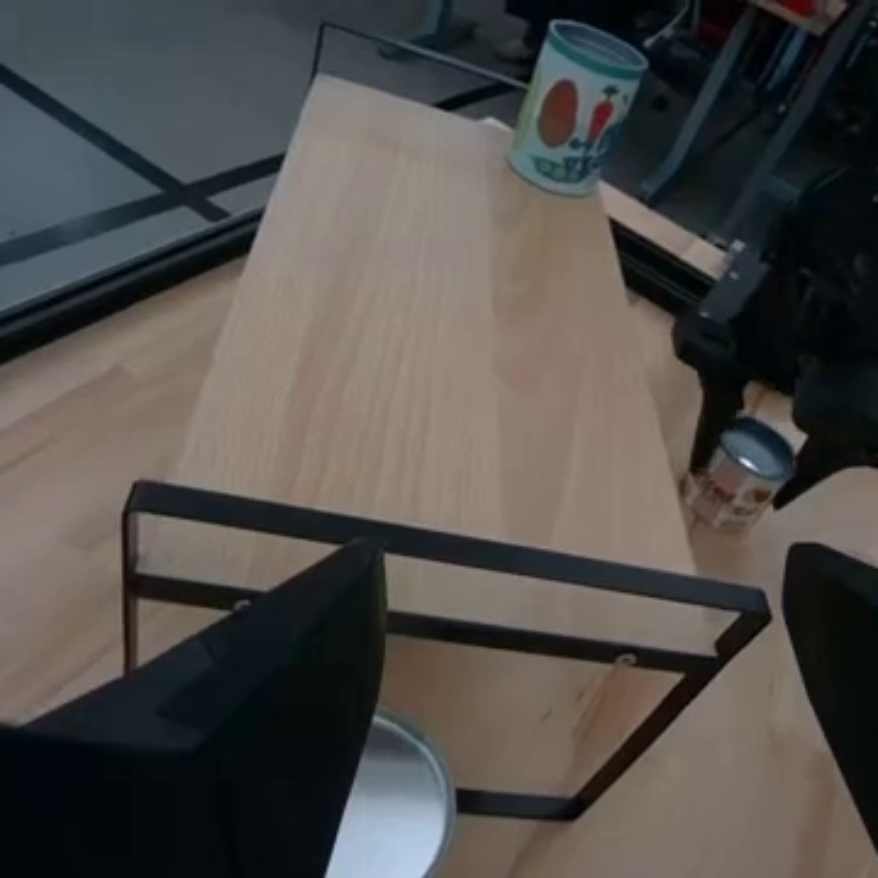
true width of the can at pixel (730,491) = 5.1 cm.
